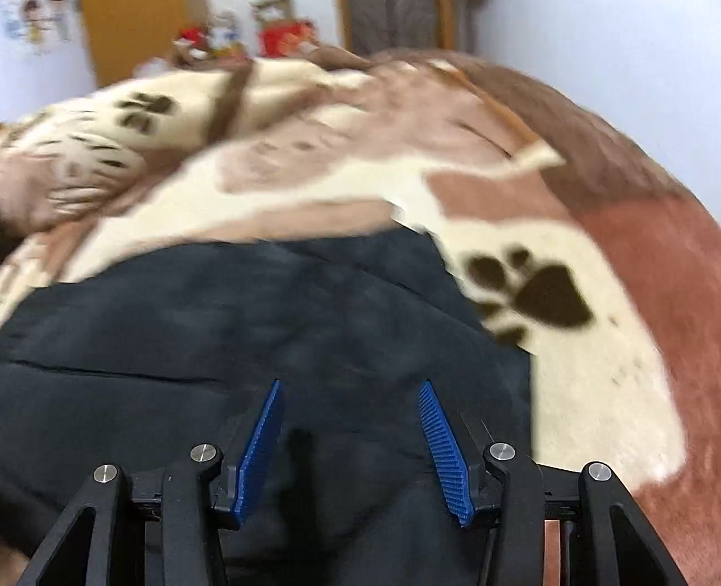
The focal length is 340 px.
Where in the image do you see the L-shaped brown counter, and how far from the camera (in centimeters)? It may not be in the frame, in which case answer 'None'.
None
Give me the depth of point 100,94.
48.3 cm
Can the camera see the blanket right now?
Yes
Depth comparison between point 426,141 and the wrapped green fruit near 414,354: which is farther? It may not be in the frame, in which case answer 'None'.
None
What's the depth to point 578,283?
25.2 cm
